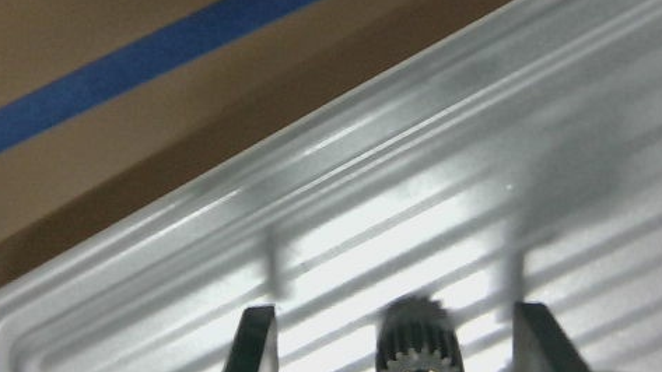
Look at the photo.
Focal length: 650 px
From this vantage point, how far off is the small dark toothed bearing gear? Tell me briefly. Maybe 15.2 cm.
What lateral offset separates the small dark toothed bearing gear from the gripper's fingertips? Tell me briefly. My estimate is 0.5 cm to the right.
